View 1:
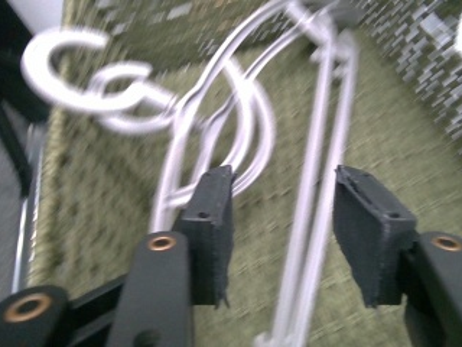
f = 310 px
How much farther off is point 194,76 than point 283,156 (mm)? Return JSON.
{"estimate_mm": 68}
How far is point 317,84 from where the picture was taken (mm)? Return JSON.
{"estimate_mm": 295}
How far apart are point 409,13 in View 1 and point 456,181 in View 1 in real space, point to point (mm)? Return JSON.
{"estimate_mm": 141}
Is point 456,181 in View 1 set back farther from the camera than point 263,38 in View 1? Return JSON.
{"estimate": false}
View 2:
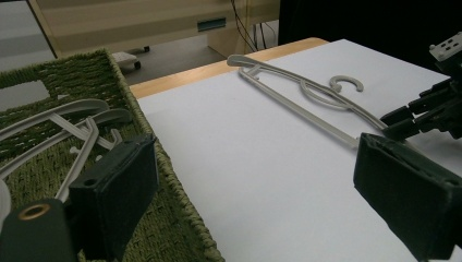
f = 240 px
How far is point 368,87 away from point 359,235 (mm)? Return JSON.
{"estimate_mm": 328}
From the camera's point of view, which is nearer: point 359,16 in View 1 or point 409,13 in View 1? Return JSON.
{"estimate": "point 409,13 in View 1"}
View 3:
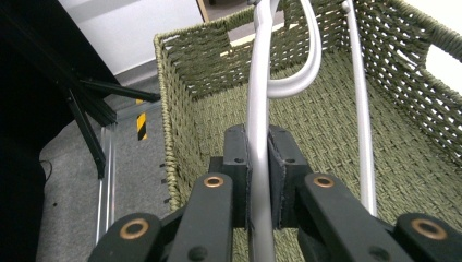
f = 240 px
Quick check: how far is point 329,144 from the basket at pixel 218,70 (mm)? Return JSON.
{"estimate_mm": 184}
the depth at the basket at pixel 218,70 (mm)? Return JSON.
{"estimate_mm": 348}
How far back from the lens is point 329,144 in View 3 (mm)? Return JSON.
{"estimate_mm": 282}
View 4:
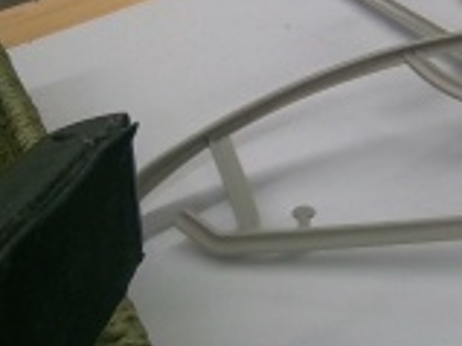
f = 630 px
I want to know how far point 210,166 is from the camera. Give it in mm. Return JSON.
{"estimate_mm": 345}
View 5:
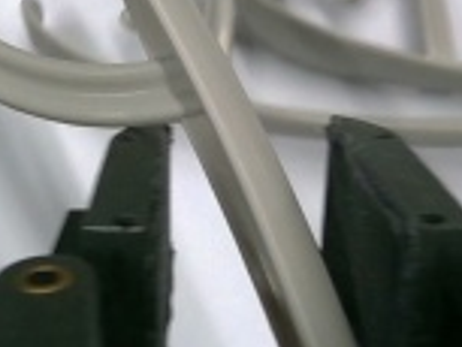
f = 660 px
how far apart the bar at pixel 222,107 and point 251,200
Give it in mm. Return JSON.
{"estimate_mm": 14}
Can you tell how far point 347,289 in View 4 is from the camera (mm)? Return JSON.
{"estimate_mm": 278}
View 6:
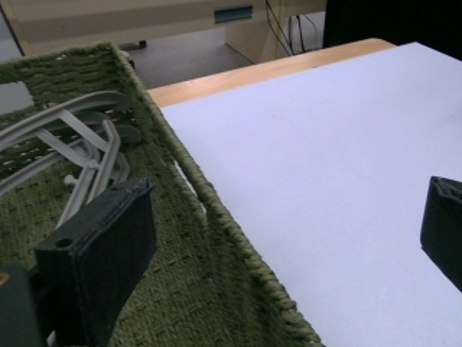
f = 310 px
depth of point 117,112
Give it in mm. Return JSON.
{"estimate_mm": 357}
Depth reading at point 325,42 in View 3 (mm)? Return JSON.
{"estimate_mm": 351}
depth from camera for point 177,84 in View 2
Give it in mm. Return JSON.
{"estimate_mm": 509}
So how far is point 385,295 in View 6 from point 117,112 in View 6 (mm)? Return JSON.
{"estimate_mm": 320}
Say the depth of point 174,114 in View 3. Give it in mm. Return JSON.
{"estimate_mm": 238}
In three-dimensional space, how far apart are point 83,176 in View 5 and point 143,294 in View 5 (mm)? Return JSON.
{"estimate_mm": 136}
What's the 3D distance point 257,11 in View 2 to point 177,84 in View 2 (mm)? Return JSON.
{"estimate_mm": 1377}
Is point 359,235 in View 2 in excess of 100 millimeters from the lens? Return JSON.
{"estimate": true}
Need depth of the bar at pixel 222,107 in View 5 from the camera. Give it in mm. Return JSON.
{"estimate_mm": 94}
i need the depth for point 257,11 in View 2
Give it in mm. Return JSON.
{"estimate_mm": 1638}
